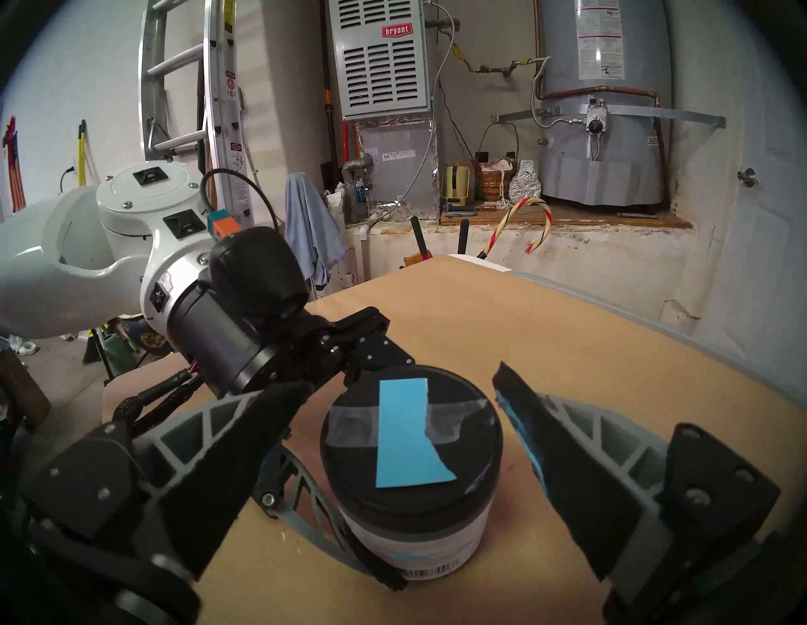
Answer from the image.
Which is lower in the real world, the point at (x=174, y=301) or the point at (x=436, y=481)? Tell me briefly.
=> It's the point at (x=436, y=481).
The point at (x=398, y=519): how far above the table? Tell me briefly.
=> Its height is 8.2 centimeters.
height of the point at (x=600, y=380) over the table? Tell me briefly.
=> Its height is 0.0 centimeters.
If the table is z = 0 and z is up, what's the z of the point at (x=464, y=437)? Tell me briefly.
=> Its height is 9.1 centimeters.
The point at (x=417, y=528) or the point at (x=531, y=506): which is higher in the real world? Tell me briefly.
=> The point at (x=417, y=528) is higher.
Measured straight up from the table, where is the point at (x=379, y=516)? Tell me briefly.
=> It's 8.2 centimeters up.
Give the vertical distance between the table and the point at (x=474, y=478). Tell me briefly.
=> It's 8.8 centimeters up.
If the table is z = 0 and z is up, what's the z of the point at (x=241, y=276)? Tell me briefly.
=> Its height is 13.2 centimeters.
